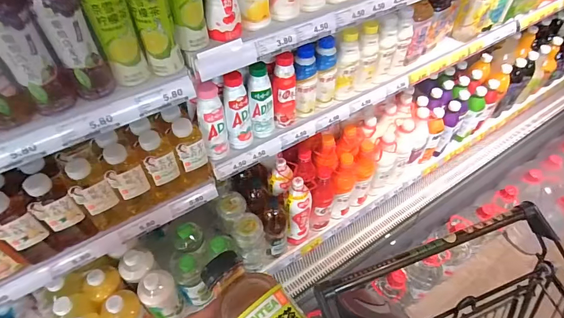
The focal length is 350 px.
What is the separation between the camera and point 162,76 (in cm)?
59.1

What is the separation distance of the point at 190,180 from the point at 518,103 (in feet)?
4.706

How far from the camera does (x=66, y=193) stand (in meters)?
0.644

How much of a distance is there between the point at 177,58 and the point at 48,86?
197 millimetres

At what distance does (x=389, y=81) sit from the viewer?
1024mm

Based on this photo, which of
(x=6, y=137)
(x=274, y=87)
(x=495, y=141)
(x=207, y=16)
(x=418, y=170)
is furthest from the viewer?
(x=495, y=141)

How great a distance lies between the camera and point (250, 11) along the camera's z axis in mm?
621

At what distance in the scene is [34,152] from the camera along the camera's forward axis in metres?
0.527

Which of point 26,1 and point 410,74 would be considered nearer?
point 26,1

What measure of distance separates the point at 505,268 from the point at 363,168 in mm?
793

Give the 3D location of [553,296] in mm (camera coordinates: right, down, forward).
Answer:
(536, 272, 687)

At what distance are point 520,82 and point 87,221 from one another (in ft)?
5.121

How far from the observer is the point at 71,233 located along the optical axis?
0.735m

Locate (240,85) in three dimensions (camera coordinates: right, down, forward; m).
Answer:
(-0.087, -0.154, 0.729)

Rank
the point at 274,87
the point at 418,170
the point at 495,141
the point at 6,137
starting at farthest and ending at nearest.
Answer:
the point at 495,141 > the point at 418,170 > the point at 274,87 > the point at 6,137

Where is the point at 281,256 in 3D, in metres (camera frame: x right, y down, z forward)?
(-0.002, 0.319, 1.137)

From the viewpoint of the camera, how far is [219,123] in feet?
2.463

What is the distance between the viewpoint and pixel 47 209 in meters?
0.635

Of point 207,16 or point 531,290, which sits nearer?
point 207,16

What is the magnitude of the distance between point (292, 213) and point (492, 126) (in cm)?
100.5

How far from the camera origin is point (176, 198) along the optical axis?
0.825 metres

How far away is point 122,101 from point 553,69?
1.692 metres
